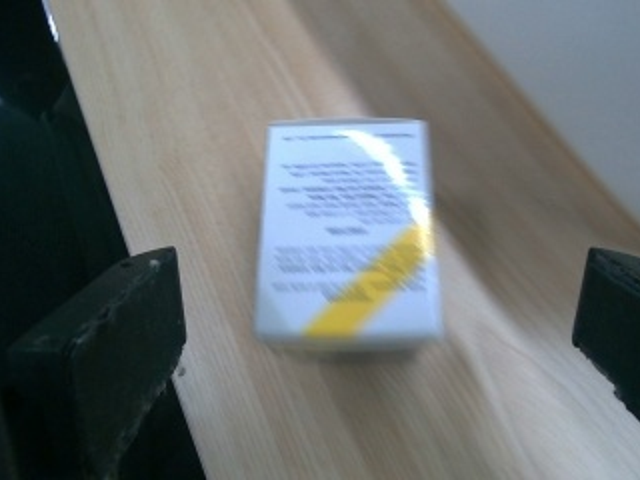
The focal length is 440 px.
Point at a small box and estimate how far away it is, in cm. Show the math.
Pixel: (347, 235)
Edge pixels: (259, 235), (431, 235)
Size in pixels = 431 − 259 = 172 px
True size ≈ 4.5 cm
Distance from the camera = focal length × true size ÷ size in pixels = 440 × 4.5 ÷ 172 = 11.5 cm
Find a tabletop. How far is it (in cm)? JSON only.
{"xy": [207, 129], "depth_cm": 18.3}
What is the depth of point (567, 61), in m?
0.181
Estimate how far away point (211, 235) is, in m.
0.166
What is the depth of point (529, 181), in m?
0.164
